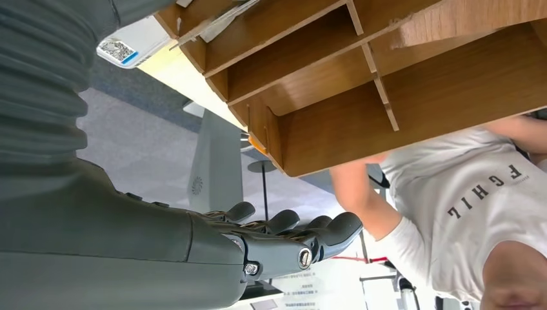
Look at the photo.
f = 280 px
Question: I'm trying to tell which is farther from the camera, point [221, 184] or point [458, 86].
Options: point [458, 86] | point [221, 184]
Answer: point [221, 184]

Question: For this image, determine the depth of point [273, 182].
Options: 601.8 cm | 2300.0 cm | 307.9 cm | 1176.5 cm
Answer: 307.9 cm

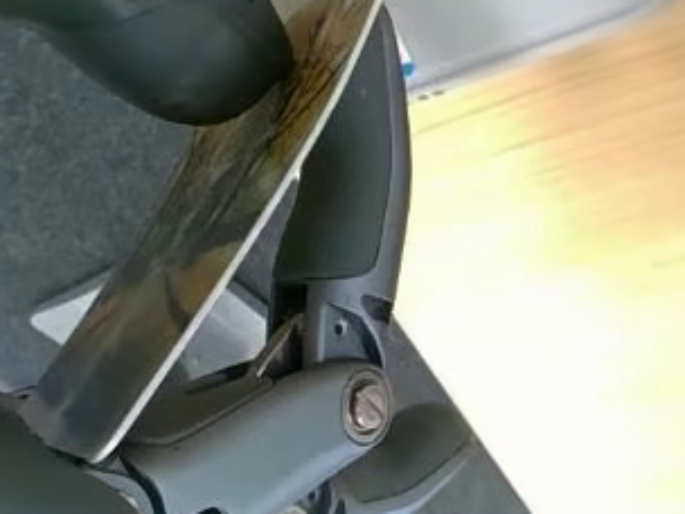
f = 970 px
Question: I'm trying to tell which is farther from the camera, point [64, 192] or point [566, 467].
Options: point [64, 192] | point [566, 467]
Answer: point [64, 192]

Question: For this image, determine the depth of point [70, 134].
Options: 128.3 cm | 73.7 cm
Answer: 128.3 cm

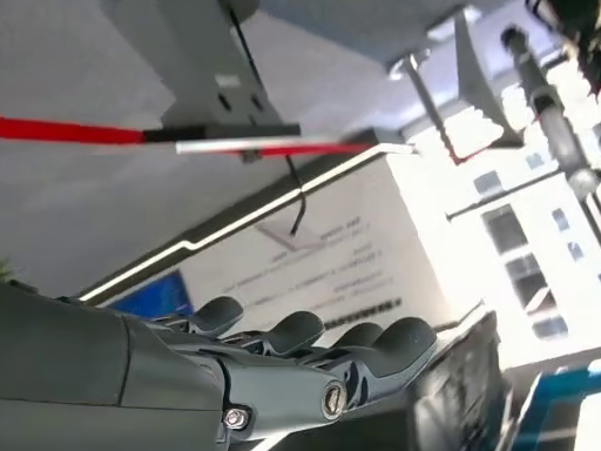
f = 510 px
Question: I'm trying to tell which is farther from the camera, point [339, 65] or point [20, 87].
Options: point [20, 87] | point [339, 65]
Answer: point [339, 65]

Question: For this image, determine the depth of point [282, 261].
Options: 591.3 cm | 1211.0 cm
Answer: 591.3 cm

